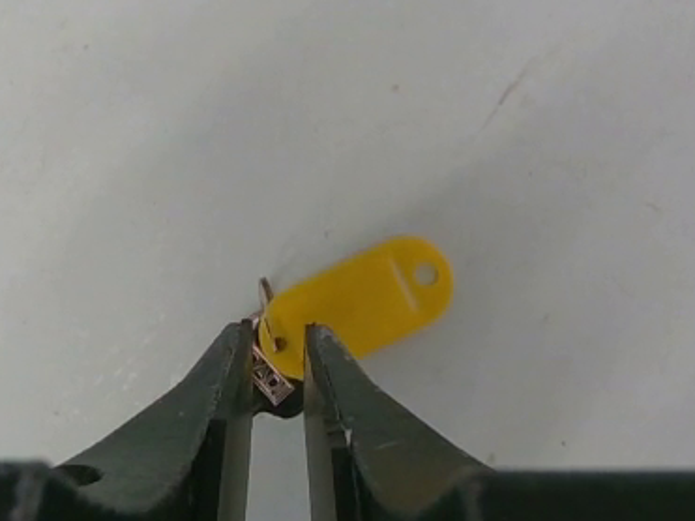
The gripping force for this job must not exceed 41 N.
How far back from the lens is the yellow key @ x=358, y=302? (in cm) Its depth is about 17.6cm.
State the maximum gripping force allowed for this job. The maximum gripping force allowed is 41 N.
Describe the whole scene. A yellow plastic tag with a metal ring and a partly hidden metal and black piece, probably a key, lies at the tips of two dark gripper jaws. The surface around it is pale grey with a few small specks and scuffs. Nothing else is lying on the surface.
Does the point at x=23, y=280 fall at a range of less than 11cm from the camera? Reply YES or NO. NO.
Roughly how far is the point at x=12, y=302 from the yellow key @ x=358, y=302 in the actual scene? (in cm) It comes to 8.4cm.
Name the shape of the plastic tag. Elongated rounded rectangle
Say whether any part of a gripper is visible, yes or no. Yes
